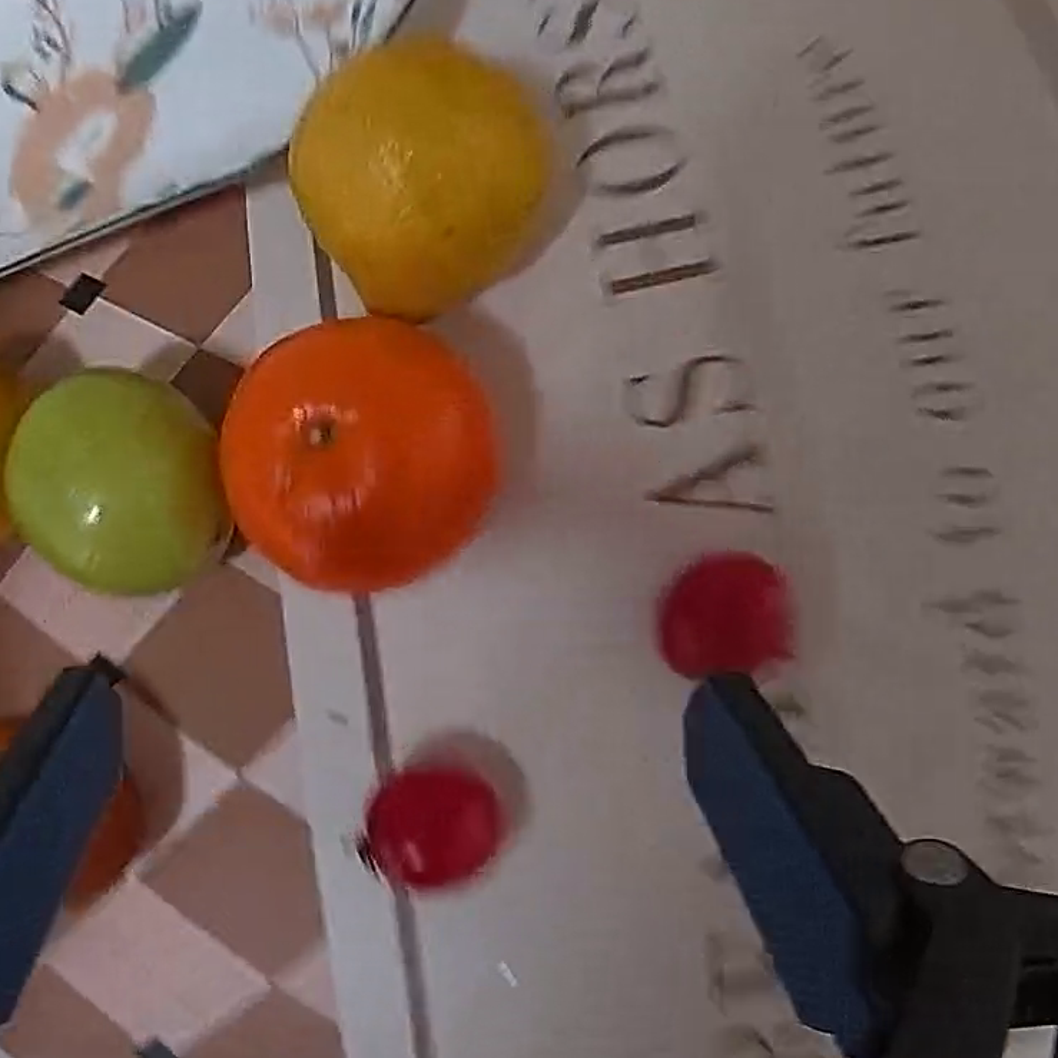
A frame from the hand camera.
Suppose the image is mirrored so that its top and bottom trade places. Is the oval patterned plate located at (100, 66) then on the left or right side?
left

When sorting by increasing size, is it an error if the small red fruit located at (434, 822) comes earlier than the yellow fruit located at (418, 156)?
no

